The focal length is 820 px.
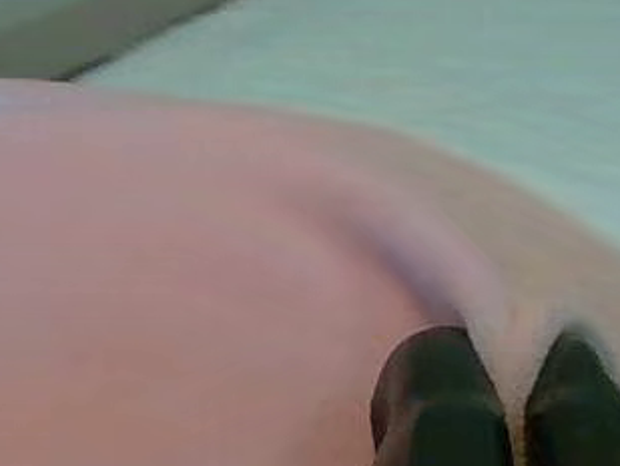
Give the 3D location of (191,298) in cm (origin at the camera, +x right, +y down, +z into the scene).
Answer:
(-1.8, 1.0, 12.9)

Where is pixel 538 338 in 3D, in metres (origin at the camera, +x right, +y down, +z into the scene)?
(0.025, 0.012, 0.087)

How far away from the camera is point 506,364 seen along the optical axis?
8.4 centimetres

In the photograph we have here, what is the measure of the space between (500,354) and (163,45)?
3.255 feet

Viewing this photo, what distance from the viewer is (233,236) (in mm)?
136

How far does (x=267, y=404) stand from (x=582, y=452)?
5.3cm

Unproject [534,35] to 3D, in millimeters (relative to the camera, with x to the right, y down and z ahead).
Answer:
(261, -230, 937)

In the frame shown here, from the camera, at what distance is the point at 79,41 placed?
95.8cm

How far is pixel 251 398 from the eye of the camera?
0.366 ft

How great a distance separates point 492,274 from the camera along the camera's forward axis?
3.92 inches

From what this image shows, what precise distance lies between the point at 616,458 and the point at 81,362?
82 millimetres

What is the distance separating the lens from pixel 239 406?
0.111 m

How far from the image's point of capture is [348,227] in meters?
0.126

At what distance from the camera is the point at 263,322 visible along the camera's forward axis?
0.122 metres

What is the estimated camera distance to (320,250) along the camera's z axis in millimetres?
127

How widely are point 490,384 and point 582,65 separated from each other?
82.3cm
